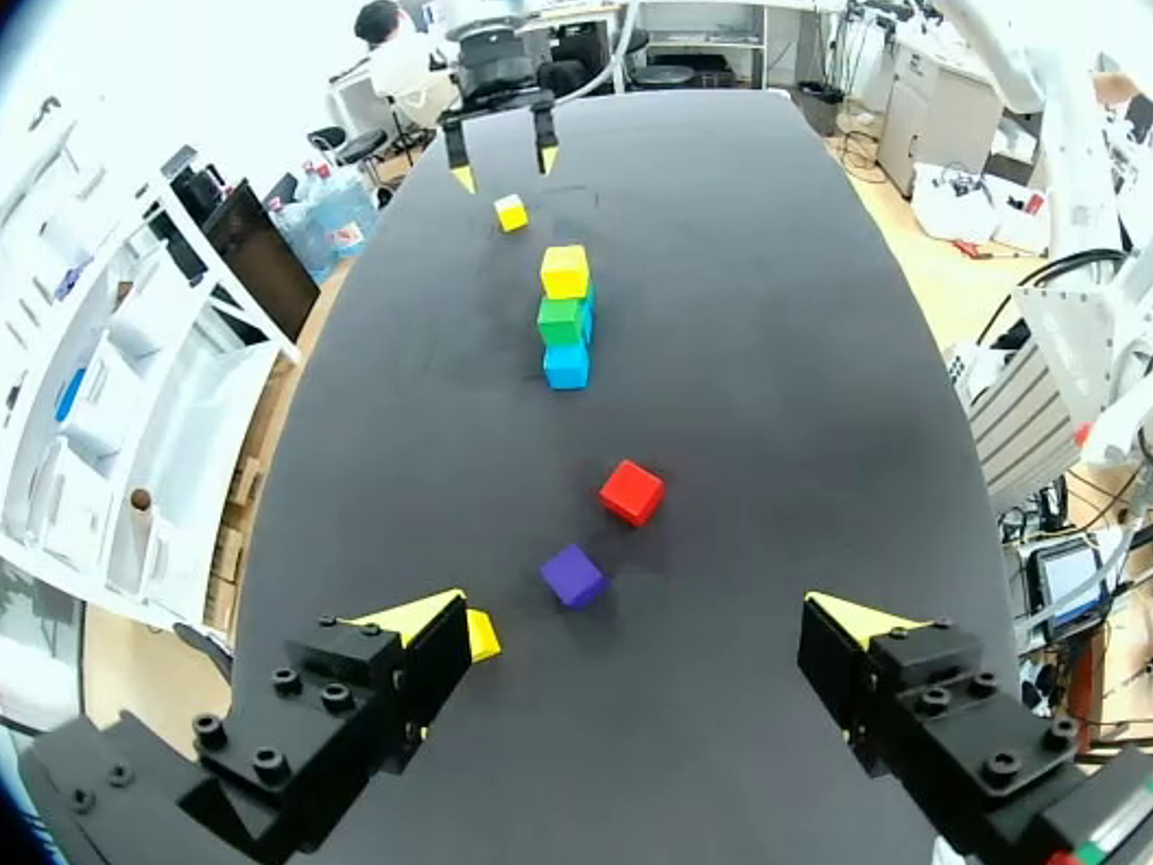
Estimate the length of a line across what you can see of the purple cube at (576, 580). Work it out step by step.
Physical size ~ 3.6 cm
Opposite edges: (554, 555), (591, 598)
Apparent size = sqrt((591 - 554)**2 + (598 - 555)**2) = 57 px
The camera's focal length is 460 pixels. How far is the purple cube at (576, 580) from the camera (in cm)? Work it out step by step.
Depth = focal length * physical size / apparent size = 460 * 3.6 / 57 = 29.1 cm
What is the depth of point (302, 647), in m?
0.060
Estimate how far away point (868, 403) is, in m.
0.352
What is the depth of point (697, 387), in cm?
37.2
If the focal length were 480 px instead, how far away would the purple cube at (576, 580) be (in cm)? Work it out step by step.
Depth = focal length * physical size / apparent size = 480 * 3.6 / 57 = 30.3 cm
